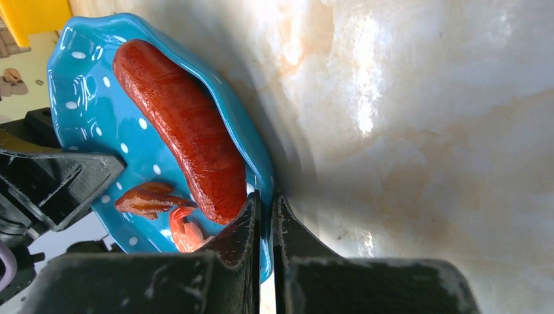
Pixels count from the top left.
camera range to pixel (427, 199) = 9.3 centimeters
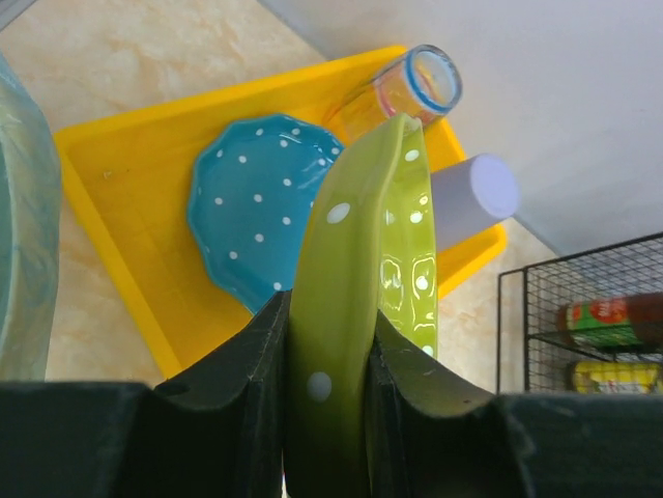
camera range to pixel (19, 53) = 34.1 centimeters
